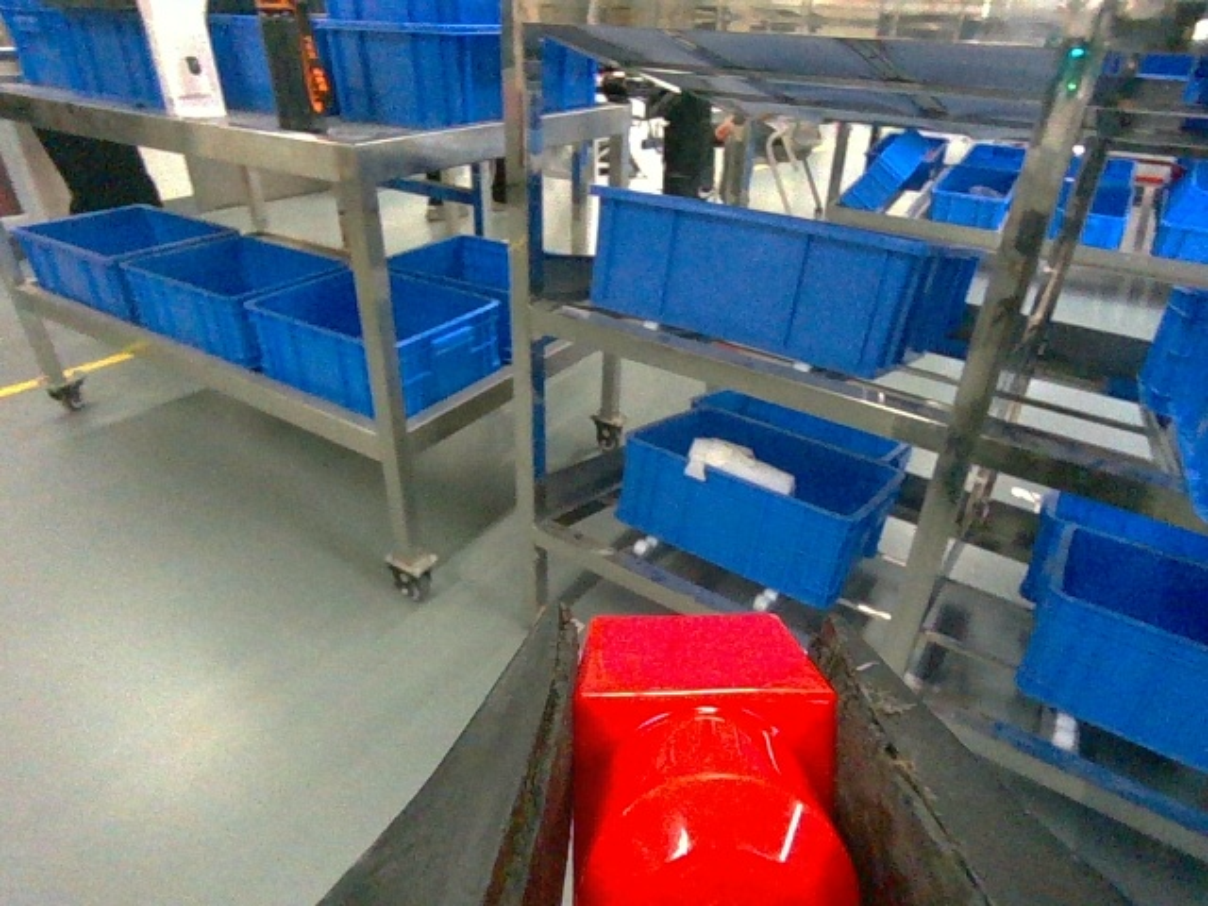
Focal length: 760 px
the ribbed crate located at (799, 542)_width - 43.5 cm
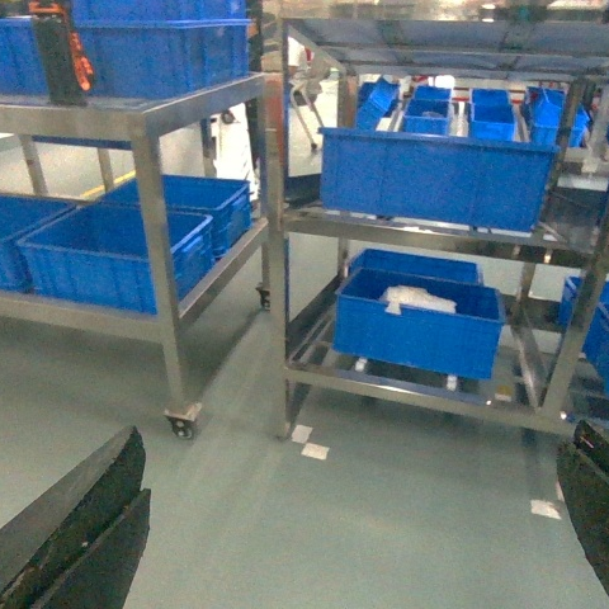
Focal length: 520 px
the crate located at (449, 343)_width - 40.8 cm
